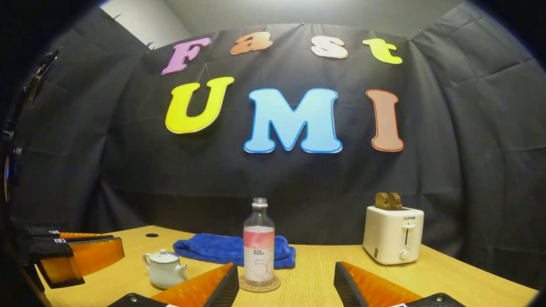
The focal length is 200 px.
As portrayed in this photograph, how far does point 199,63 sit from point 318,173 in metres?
0.92

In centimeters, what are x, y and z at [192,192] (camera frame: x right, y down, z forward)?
(-32.6, 16.6, 72.0)

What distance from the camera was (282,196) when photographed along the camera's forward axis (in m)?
0.66

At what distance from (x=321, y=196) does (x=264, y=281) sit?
410 millimetres

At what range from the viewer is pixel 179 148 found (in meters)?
0.78

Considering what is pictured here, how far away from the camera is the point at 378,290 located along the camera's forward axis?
7.2cm

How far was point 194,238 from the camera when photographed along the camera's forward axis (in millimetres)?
521

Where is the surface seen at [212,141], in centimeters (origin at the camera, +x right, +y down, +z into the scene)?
(-24.5, -6.1, 76.1)

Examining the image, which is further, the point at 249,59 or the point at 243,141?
the point at 249,59

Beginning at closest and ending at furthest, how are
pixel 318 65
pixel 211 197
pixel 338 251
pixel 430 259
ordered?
pixel 430 259 < pixel 338 251 < pixel 211 197 < pixel 318 65

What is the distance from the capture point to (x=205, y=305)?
0.216ft

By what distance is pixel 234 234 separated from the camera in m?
0.65

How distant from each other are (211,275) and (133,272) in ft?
1.24

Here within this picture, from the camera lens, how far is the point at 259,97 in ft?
2.58

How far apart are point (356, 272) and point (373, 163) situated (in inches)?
24.21

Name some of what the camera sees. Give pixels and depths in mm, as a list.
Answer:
- bottle (259,242): 302 mm

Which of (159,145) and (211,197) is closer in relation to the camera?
(211,197)

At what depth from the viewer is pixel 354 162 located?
648 millimetres
